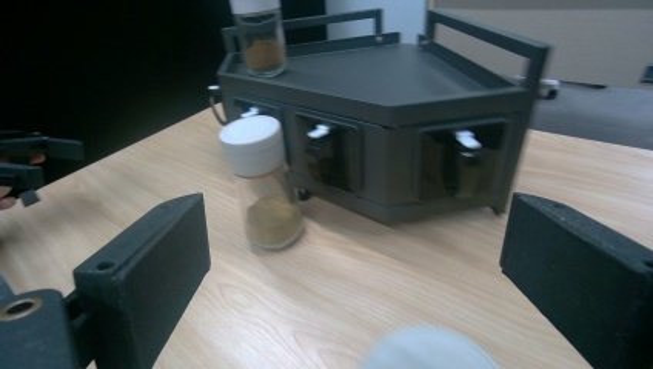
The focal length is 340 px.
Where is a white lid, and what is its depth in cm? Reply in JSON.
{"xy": [250, 136], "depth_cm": 30.5}
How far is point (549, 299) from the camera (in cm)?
8.1
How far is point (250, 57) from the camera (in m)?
0.417
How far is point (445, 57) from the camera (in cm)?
45.5
